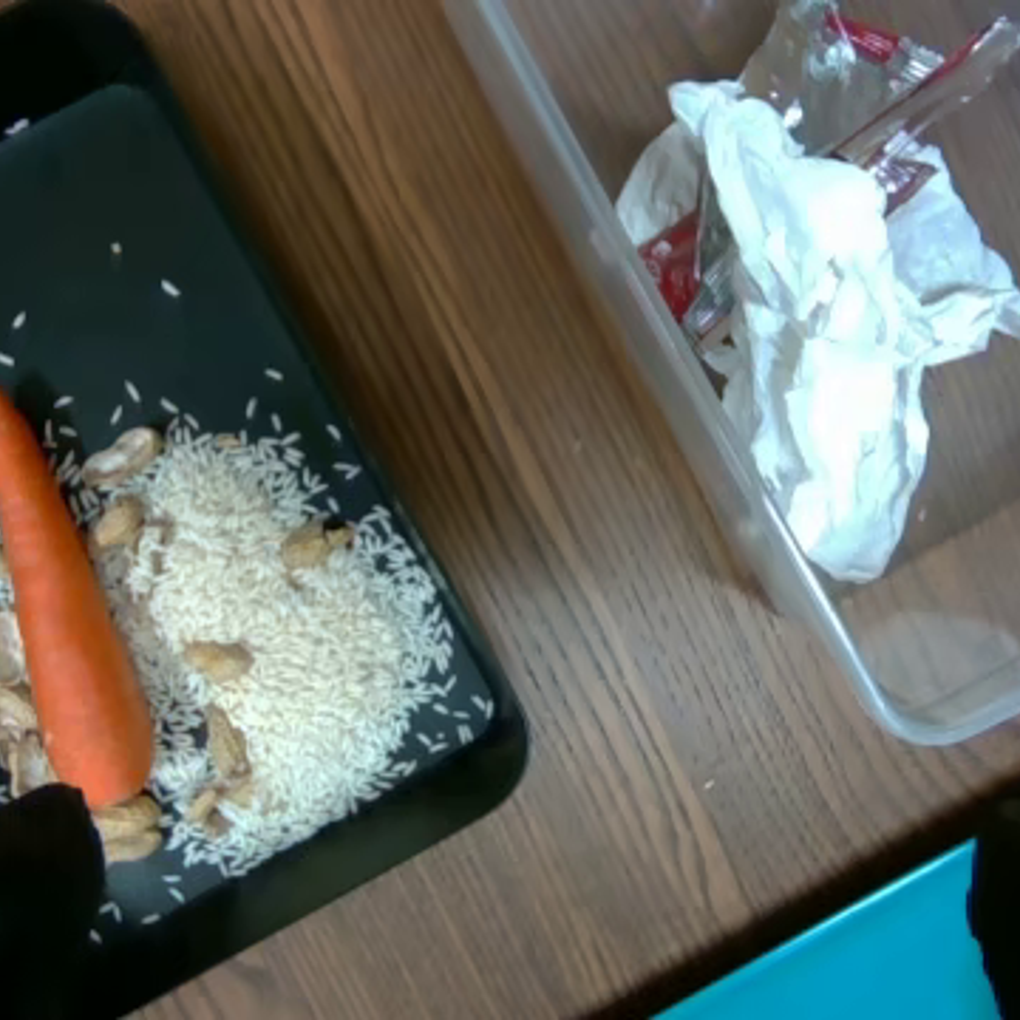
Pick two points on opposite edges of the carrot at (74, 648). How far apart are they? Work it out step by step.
Real span ≈ 13.4 cm
Opposite edges: (1, 390), (118, 801)
Span in the image = √((118 − 1)² + (801 − 390)²) = 427 px
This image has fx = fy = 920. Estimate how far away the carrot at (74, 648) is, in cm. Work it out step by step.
Depth = focal length × real span ÷ span in the image = 920 × 13.4 ÷ 427 = 28.9 cm
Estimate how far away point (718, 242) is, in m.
0.256
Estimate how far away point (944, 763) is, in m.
0.331
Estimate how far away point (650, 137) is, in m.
0.307
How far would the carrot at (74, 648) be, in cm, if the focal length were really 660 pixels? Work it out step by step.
Depth = focal length × real span ÷ span in the image = 660 × 13.4 ÷ 427 = 20.7 cm
